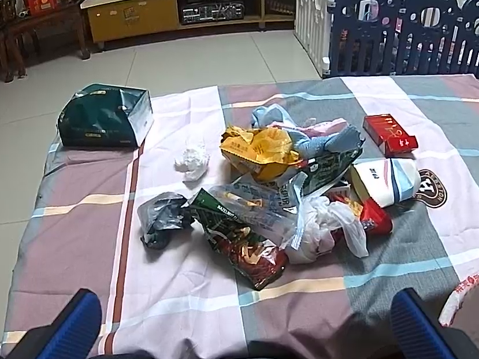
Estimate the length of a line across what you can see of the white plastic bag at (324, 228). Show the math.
Actual size ≈ 6.4 cm
Endpoints: (321, 196), (327, 253)
Apparent size = √((327 - 321)² + (253 - 196)²) = 57 px
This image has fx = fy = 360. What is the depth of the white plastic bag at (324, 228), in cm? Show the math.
Distance = focal length · actual size / apparent size = 360 · 6.4 / 57 = 40.4 cm
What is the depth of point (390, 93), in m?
0.706
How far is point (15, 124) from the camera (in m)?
1.648
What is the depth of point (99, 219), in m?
0.461
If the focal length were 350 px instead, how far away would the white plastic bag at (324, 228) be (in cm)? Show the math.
Distance = focal length · actual size / apparent size = 350 · 6.4 / 57 = 39.3 cm
